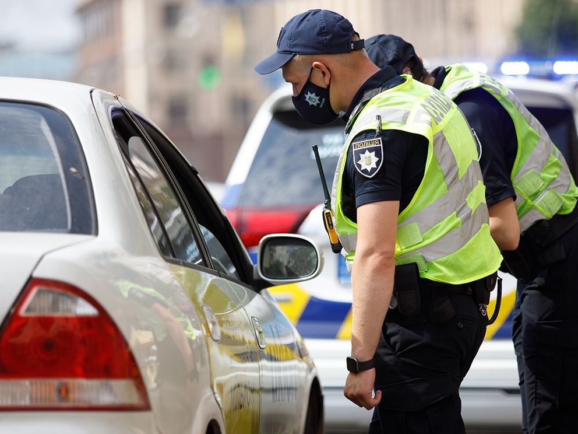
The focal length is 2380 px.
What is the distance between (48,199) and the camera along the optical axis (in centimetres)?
485

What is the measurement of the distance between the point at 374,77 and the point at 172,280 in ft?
6.12

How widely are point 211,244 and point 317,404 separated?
4.28 ft

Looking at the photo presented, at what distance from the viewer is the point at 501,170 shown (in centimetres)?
753

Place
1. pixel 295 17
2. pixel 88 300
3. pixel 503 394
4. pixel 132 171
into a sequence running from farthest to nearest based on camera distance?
pixel 503 394 → pixel 295 17 → pixel 132 171 → pixel 88 300

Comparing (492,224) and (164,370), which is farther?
(492,224)

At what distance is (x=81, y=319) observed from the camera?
423cm

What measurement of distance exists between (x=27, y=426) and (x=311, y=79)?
110 inches

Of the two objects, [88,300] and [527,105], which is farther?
[527,105]

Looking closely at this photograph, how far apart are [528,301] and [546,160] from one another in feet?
1.77

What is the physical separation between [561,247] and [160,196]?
8.94 feet

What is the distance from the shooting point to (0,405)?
13.6ft

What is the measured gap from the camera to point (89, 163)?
4950mm

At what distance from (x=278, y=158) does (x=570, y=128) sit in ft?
4.38

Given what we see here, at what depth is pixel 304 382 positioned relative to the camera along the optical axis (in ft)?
24.4

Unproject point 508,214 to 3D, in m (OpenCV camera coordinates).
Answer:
(0.70, -0.01, 7.54)

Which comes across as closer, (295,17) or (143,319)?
(143,319)

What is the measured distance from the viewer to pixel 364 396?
20.8ft

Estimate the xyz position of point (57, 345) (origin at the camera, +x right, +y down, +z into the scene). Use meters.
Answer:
(-0.41, 0.23, 4.22)

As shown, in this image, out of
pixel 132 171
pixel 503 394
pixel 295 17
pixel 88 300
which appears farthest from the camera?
pixel 503 394

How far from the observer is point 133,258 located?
4.68m

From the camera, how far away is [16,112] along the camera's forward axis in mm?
5296

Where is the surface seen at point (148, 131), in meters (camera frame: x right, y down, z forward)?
(-0.40, -0.24, 6.73)
